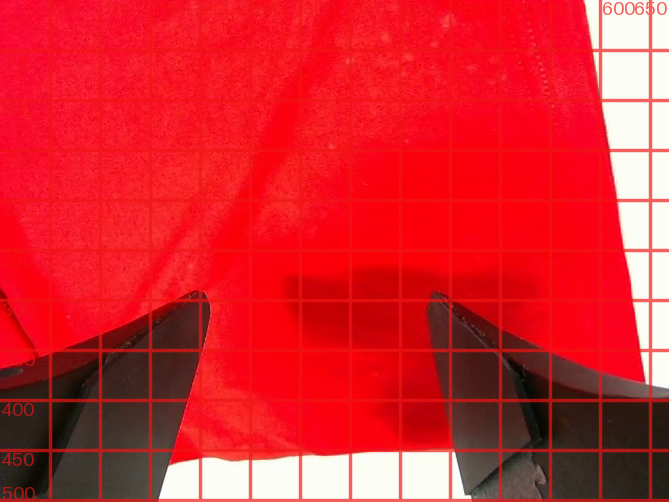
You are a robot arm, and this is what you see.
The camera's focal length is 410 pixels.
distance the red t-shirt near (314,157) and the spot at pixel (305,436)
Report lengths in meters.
Just about 0.148 m.
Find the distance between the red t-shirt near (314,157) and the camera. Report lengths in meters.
It's roughly 0.174 m from the lens.
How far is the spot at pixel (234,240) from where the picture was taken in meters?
I'd estimate 0.194 m.
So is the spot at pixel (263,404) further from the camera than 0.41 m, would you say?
no
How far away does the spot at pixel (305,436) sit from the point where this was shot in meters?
Approximately 0.222 m.
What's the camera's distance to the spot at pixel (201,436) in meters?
It's roughly 0.241 m from the lens.
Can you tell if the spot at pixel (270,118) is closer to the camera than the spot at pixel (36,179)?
yes
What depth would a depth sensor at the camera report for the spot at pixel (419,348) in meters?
0.189 m from the camera.
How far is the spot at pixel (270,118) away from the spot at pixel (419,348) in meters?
Roughly 0.122 m.
